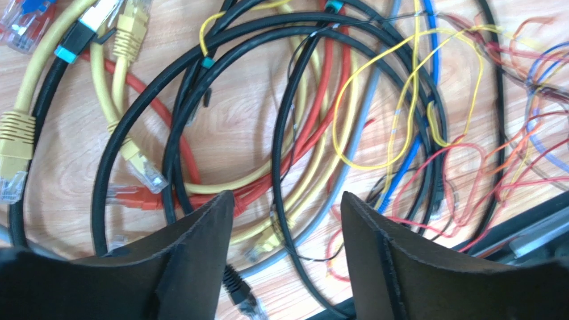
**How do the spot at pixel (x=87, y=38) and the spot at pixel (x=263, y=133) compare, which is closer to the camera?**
I'd say the spot at pixel (x=87, y=38).

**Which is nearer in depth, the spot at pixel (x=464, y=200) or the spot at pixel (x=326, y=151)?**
the spot at pixel (x=326, y=151)

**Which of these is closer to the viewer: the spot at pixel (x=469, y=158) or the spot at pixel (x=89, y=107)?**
The spot at pixel (x=89, y=107) is nearer.

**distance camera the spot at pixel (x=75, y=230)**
About 178 millimetres.

